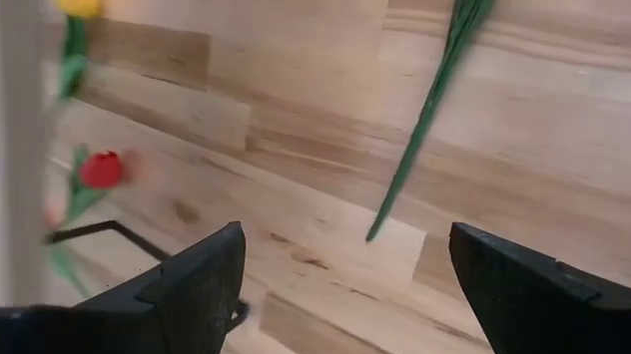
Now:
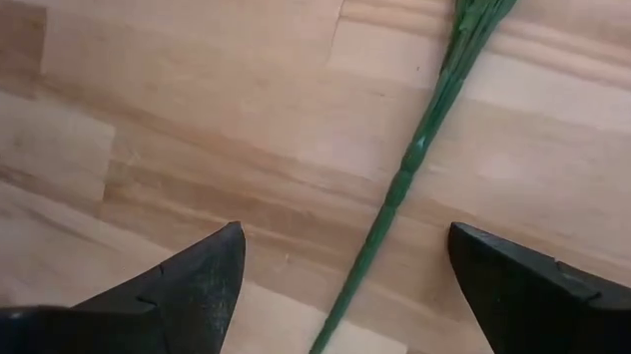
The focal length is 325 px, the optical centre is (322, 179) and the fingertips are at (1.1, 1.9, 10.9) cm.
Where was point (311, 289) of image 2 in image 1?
[367, 198]
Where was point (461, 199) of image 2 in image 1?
[458, 139]
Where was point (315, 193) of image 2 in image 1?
[370, 140]
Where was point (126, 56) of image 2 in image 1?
[257, 61]
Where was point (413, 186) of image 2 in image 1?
[427, 132]
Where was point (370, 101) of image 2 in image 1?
[403, 80]
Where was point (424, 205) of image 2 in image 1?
[434, 144]
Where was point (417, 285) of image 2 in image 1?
[430, 194]
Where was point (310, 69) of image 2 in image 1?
[365, 62]
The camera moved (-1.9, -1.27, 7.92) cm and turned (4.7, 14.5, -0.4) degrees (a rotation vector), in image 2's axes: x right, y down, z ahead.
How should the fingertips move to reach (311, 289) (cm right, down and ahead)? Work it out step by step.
In image 1: (367, 198)
Lens distortion: small
Corrected for the turn = (367, 198) rotated by (-4.7, -14.5, 0.4) degrees = (284, 225)
Disparity in y = 225 - 289 = -64 px
Pixels from centre = 225 - 179 = 46 px
Depth = (focal length * move down - pixels from centre * move ahead) / disparity = (325 * (-1.27) - 46 * 7.92) / (-64) = (-412.75 - 364.32) / (-64) = -777.07 / (-64) = 12.1 cm
Right of the camera = (x - centre x) * depth / focal length = (311 - 322) * 12.1 / 325 = -0.4 cm
Down from the camera = (y - centre y) * depth / focal length = (289 - 179) * 12.1 / 325 = 4.1 cm
Offset = (right, down, depth) - fingertips = (-0.4, 4.1, 12.1) - (1.1, 1.9, 10.9) = (-1.5, 2.2, 1.2) cm
Between the fingers? no
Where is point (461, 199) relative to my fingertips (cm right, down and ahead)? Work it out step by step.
In image 1: (458, 139)
Lens distortion: small
Corrected for the turn = (458, 139) rotated by (-4.7, -14.5, 0.4) degrees = (368, 168)
Disparity in x = 368 - 461 = -93 px
Pixels from centre = 368 - 322 = 46 px
Depth = (focal length * move right - pixels from centre * move ahead) / disparity = (325 * (-1.9) - 46 * 7.92) / (-93) = (-617.5 - 364.32) / (-93) = -981.82 / (-93) = 10.6 cm
Right of the camera = (x - centre x) * depth / focal length = (461 - 322) * 10.6 / 325 = 4.5 cm
Down from the camera = (y - centre y) * depth / focal length = (199 - 179) * 10.6 / 325 = 0.7 cm
Offset = (right, down, depth) - fingertips = (4.5, 0.7, 10.6) - (1.1, 1.9, 10.9) = (3.4, -1.2, -0.3) cm
Between the fingers? maybe
